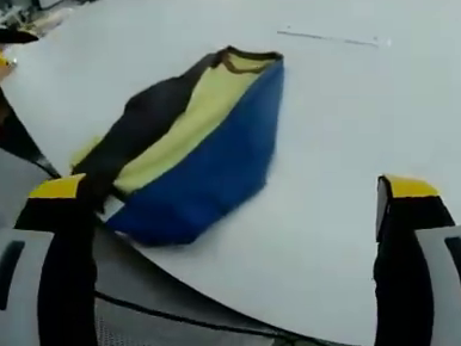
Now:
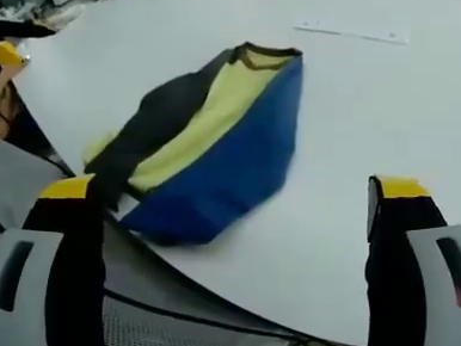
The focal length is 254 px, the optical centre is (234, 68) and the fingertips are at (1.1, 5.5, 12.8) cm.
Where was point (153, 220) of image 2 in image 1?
[137, 221]
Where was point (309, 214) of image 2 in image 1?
[291, 214]
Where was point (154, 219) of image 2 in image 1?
[138, 220]
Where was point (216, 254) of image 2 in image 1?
[200, 254]
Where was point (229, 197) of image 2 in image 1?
[212, 198]
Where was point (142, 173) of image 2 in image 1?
[127, 175]
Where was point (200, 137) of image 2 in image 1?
[183, 140]
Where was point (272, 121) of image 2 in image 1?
[253, 123]
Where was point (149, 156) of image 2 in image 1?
[134, 159]
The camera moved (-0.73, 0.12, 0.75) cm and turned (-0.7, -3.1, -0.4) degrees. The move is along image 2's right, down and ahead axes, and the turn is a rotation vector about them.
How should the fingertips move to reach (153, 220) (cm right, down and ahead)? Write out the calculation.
Same point in image 1: (137, 221)
Lens distortion: too large to triangulate
Estimated depth ≈ 23.2 cm
Right of the camera ≈ -8.8 cm
Down from the camera ≈ 16.7 cm
From the fingertips = (right, down, depth) − fingertips = (-8.8, 16.7, 23.2) − (1.1, 5.5, 12.8) = (-9.9, 11.2, 10.4) cm
Would closing now pinch that exact spot? no
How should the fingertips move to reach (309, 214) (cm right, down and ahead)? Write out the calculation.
Same point in image 1: (291, 214)
Lens distortion: too large to triangulate
Estimated depth ≈ 24.6 cm
Right of the camera ≈ 8.7 cm
Down from the camera ≈ 16.7 cm
From the fingertips = (right, down, depth) − fingertips = (8.7, 16.7, 24.6) − (1.1, 5.5, 12.8) = (7.6, 11.2, 11.8) cm
Would closing now pinch that exact spot? no
